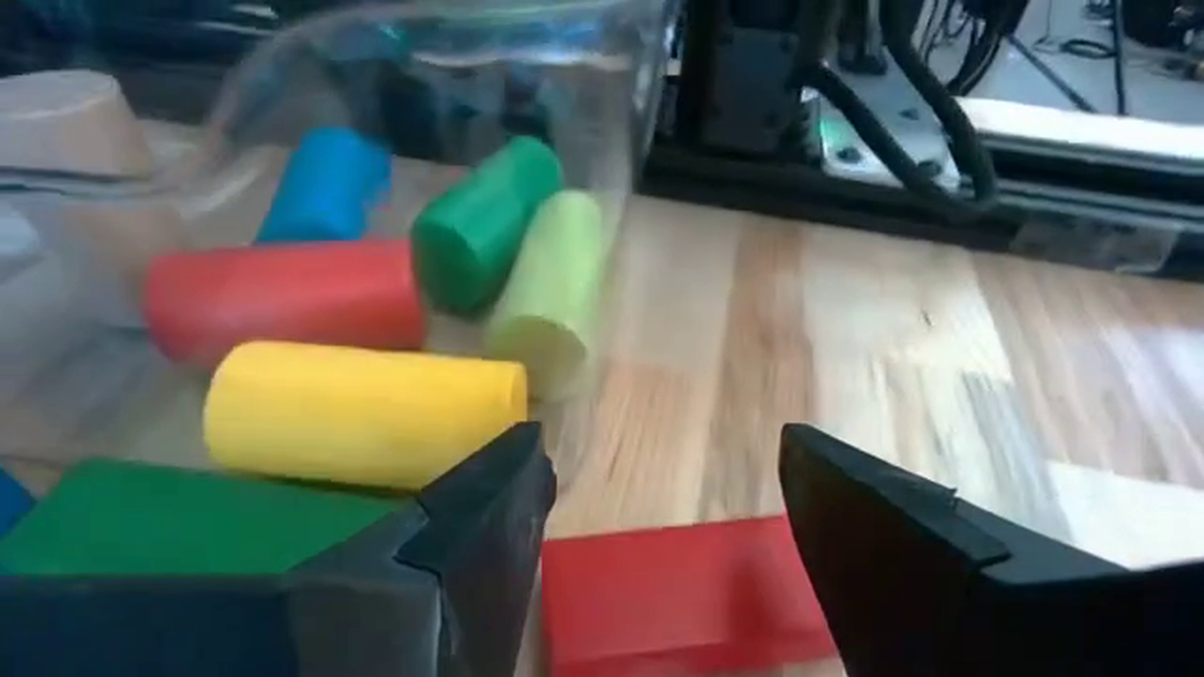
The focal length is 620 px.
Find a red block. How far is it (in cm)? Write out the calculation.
Position in the image: (315, 292)
Opposite edges: (146, 314), (417, 290)
Size in pixels = √((417 - 146)² + (314 - 290)²) = 272 px
True size ≈ 6.4 cm
Depth = focal length × true size / size in pixels = 620 × 6.4 / 272 = 14.6 cm
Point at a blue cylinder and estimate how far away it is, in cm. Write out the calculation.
Position in the image: (332, 187)
Opposite edges: (283, 178), (368, 213)
Size in pixels = √((368 - 283)² + (213 - 178)²) = 92 px
True size ≈ 2.7 cm
Depth = focal length × true size / size in pixels = 620 × 2.7 / 92 = 18.2 cm
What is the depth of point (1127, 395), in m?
0.179
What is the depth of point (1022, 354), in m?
0.191
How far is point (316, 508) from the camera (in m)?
0.122
